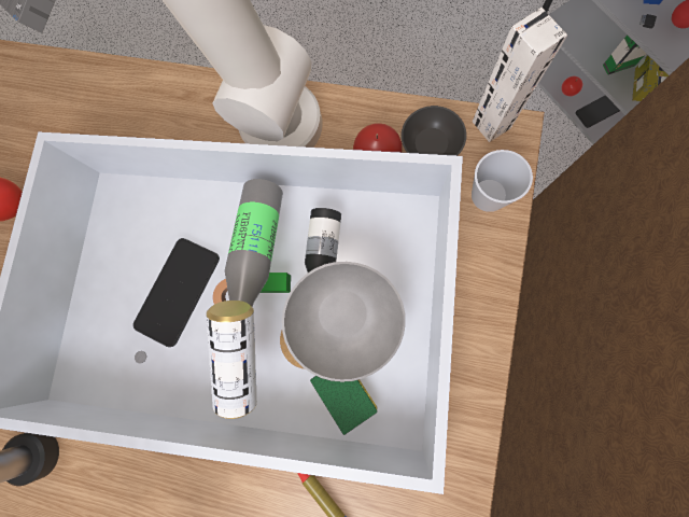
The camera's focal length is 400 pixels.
Estimate how far from the lens the cup at pixel (501,180) is. Answer: Roughly 61.8 cm from the viewpoint.
What's the length of the vector from the spot at (443,252) to the can at pixel (231,358)? Answer: It's about 29.2 cm.
So how much further back is the phone at pixel (176,292) than the can at pixel (231,358), then? Answer: by 17.9 cm
Which is farther from the spot the photo was taken from, the spot at (443,252) or the spot at (78,157)? Answer: The spot at (78,157), it's more distant.
So how far away from us is the bowl at pixel (343,321) in this picture? Answer: Approximately 55.9 cm.
